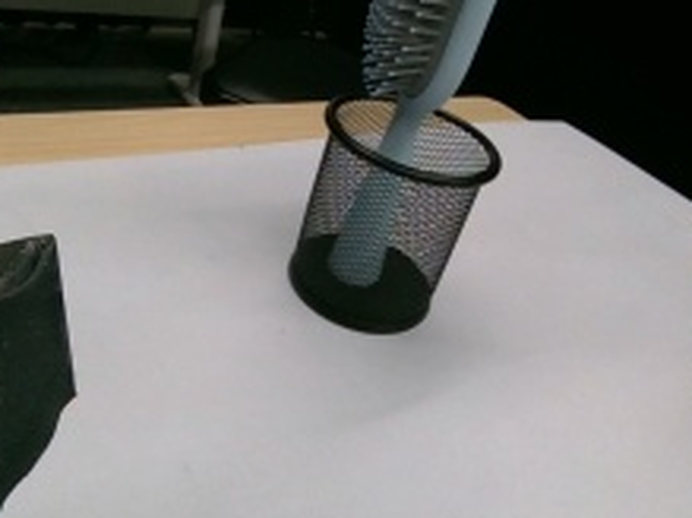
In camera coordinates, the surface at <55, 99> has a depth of 1800 millimeters.
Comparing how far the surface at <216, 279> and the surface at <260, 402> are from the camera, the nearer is the surface at <260, 402>.
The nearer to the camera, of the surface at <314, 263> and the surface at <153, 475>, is the surface at <153, 475>.
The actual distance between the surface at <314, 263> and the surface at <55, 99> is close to 1678 millimeters.
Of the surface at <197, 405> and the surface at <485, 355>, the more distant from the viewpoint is the surface at <485, 355>.
